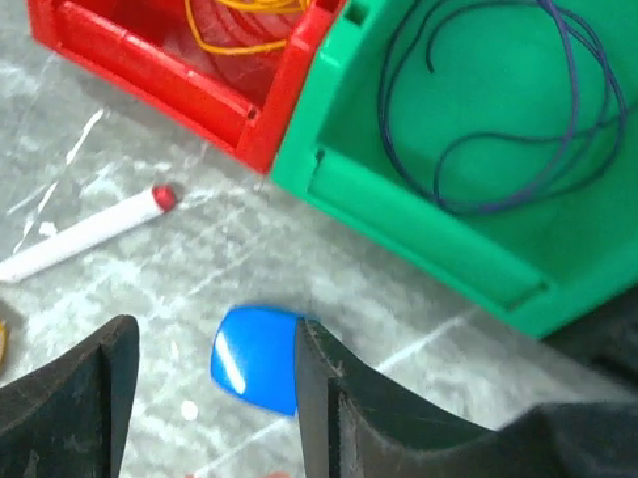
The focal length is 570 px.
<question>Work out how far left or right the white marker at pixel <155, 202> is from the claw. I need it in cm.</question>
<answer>left 3.2 cm</answer>
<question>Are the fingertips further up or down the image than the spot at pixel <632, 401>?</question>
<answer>up</answer>
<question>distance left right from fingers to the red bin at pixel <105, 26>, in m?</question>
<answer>left 0.046 m</answer>
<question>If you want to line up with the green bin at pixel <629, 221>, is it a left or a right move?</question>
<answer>right</answer>
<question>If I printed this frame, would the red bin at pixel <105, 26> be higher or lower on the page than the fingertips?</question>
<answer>higher</answer>
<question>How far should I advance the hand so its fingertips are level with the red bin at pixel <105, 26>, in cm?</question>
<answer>13.1 cm</answer>
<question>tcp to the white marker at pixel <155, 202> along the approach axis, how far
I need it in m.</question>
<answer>0.105 m</answer>
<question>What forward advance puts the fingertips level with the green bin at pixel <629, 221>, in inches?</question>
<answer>1.6 in</answer>
